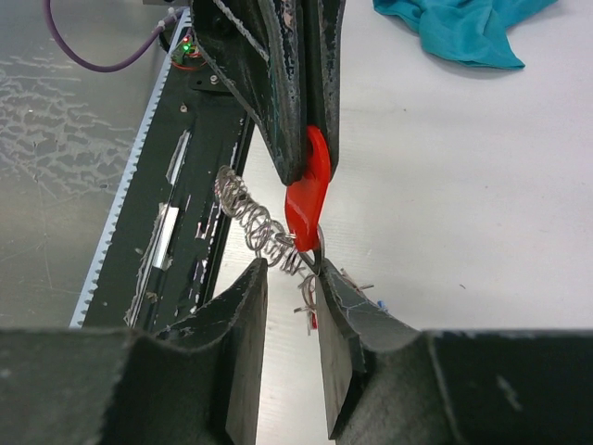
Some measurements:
Quick one: depth of the red tag at <309, 192>?
A: 4.4 inches
B: 2.2 inches
A: 4.4 inches
Quick one: depth of the point at <18, 278>?
A: 9.4 inches
B: 15.3 inches
B: 15.3 inches
Quick one: depth of the point at <294, 213>?
A: 3.2 inches
B: 4.9 inches
B: 4.9 inches
Quick one: depth of the point at <331, 287>?
A: 0.8 inches
B: 4.2 inches
C: 2.4 inches
D: 1.4 inches
B: 4.2 inches
